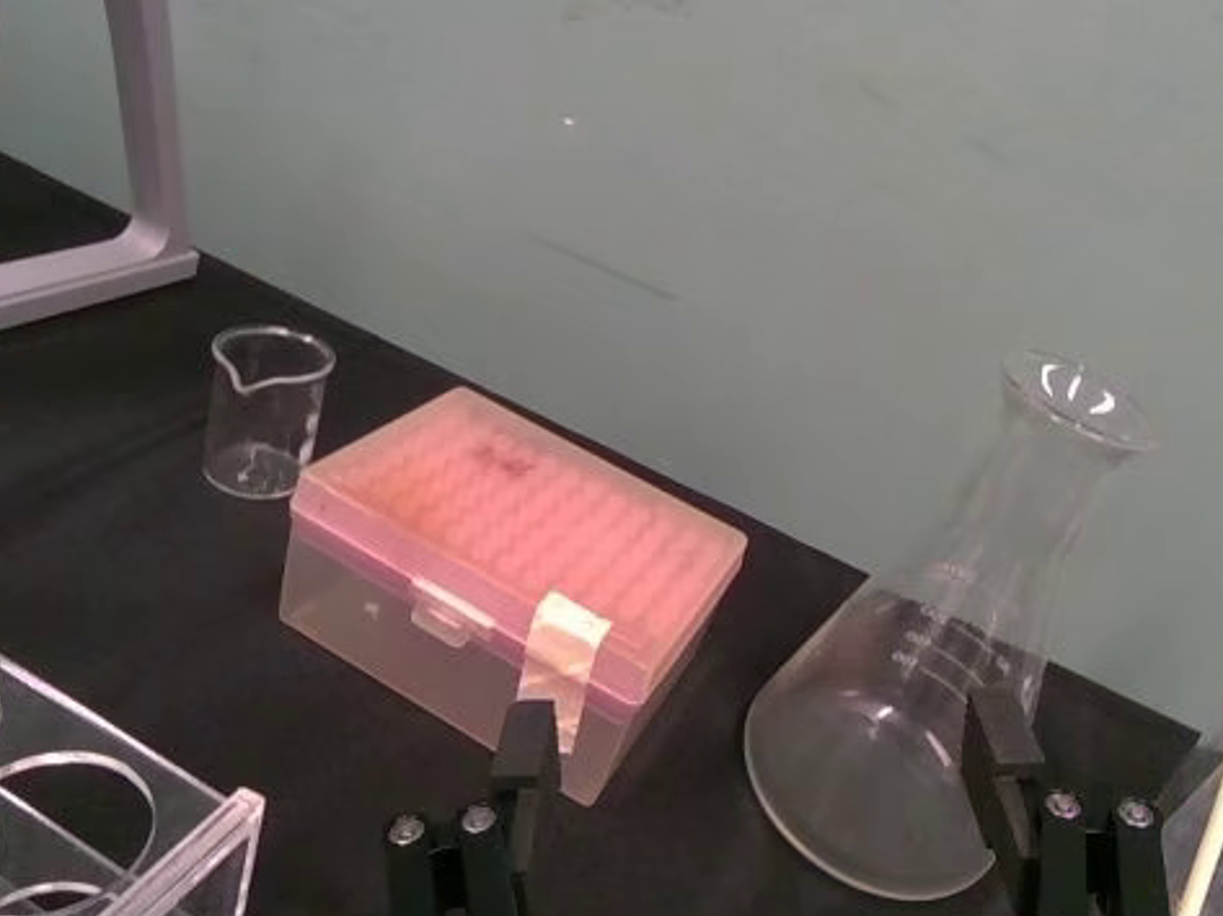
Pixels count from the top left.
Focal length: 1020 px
In the real world, how wide is the pink tip box?
11.7 centimetres
The pink tip box is how far from the camera?
28.5 centimetres
